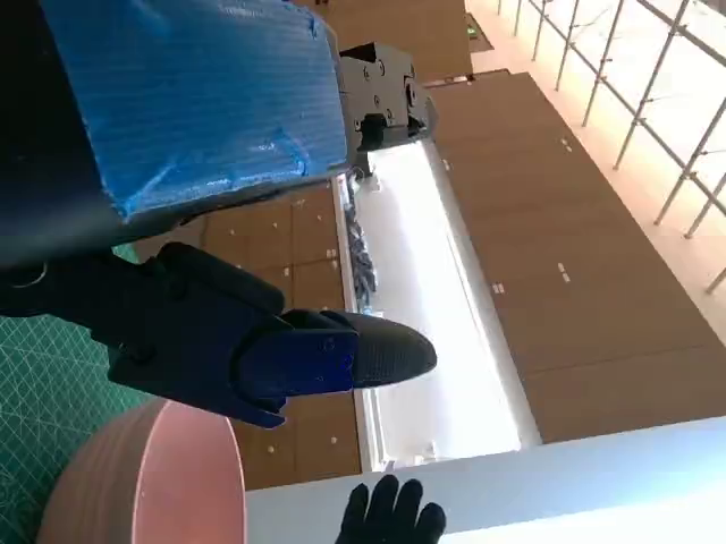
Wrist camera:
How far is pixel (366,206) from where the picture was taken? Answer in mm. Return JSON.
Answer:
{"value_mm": 2912}
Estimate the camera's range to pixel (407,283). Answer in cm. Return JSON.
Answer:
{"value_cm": 247.3}
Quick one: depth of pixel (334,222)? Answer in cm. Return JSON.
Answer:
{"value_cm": 259.6}
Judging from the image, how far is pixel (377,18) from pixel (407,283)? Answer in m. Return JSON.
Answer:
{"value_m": 2.063}
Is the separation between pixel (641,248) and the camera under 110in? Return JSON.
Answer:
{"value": true}
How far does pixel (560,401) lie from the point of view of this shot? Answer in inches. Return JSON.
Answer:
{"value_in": 68.7}
